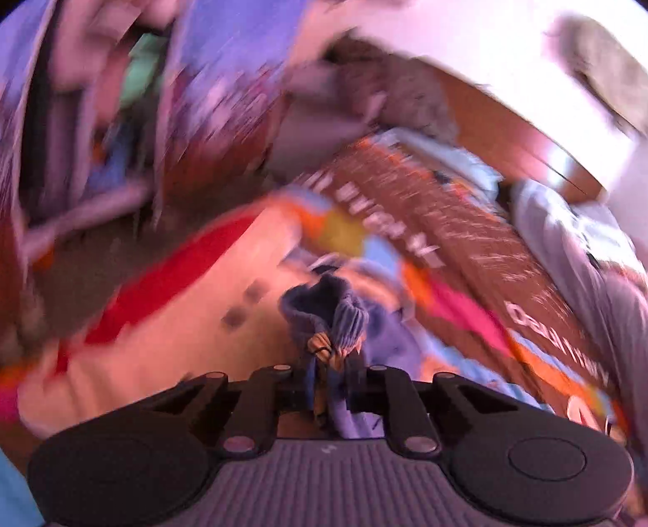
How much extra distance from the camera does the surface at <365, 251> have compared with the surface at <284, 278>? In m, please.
0.135 metres.
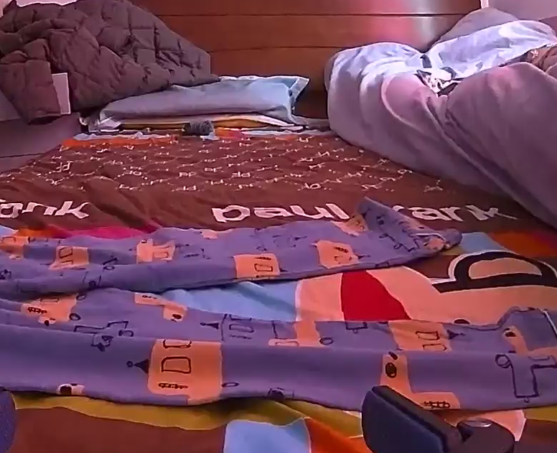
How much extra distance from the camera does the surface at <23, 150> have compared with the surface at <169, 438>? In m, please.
1.338 metres.
